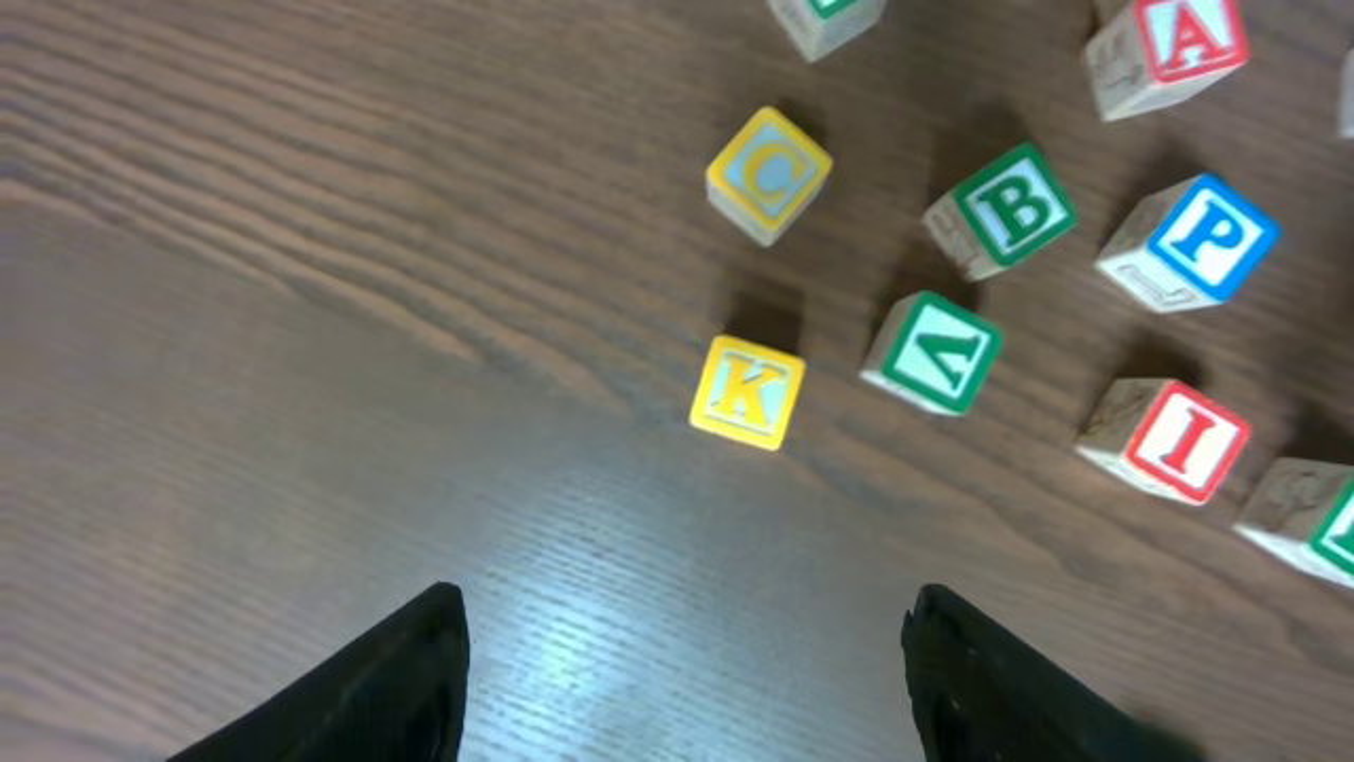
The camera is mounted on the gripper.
What is the distance between the camera and the yellow cube located at x=754, y=373? Answer in centimeters.

21.7 centimetres

At what distance from the camera does the green-faced cube located at x=999, y=219 appear? Answer in centimeters.

21.3 centimetres

For a two-finger grasp, how wide is the yellow cube located at x=754, y=373? Answer in centimeters.

2.9 centimetres

The red-faced cube located at x=1164, y=437 is how far from the green-faced cube located at x=999, y=219? Answer in centimeters.

8.4 centimetres

